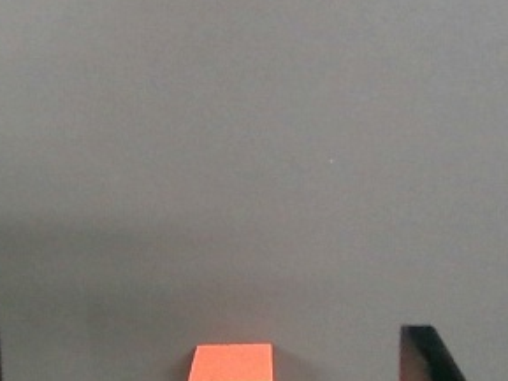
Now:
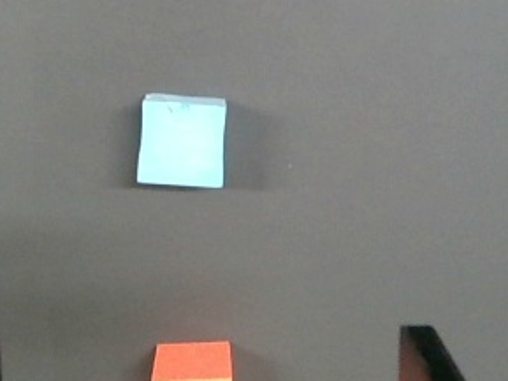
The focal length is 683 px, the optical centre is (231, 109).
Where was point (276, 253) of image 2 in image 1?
[319, 252]
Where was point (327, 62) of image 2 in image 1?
[369, 51]
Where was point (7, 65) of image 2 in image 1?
[41, 62]
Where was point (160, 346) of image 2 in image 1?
[200, 348]
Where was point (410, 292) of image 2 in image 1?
[463, 294]
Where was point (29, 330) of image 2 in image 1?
[68, 330]
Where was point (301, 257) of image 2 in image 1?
[345, 256]
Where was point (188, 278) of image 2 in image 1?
[228, 278]
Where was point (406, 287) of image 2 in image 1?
[459, 289]
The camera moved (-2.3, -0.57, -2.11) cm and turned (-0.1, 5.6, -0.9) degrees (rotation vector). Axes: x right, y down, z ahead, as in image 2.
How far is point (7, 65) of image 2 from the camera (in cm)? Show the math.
Match in image 1: (41, 62)
Lens distortion: small
Corrected for the turn = (41, 62) rotated by (0.1, -5.6, 0.9) degrees = (-32, 56)
Disparity in x = -32 - 7 = -39 px
Pixels from centre = -32 - 231 = -263 px
Depth = (focal length × move right - pixels from centre × move ahead) / disparity = (683 × (-2.3) - (-263) × (-2.11)) / (-39) = (-1570.9 - 554.93) / (-39) = -2125.83 / (-39) = 54.5 cm
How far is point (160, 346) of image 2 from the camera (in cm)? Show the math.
Match in image 1: (200, 348)
Lens distortion: small
Corrected for the turn = (200, 348) rotated by (0.1, -5.6, 0.9) degrees = (129, 348)
Disparity in x = 129 - 160 = -31 px
Pixels from centre = 129 - 231 = -102 px
Depth = (focal length × move right - pixels from centre × move ahead) / disparity = (683 × (-2.3) - (-102) × (-2.11)) / (-31) = (-1570.9 - 215.22) / (-31) = -1786.12 / (-31) = 57.6 cm
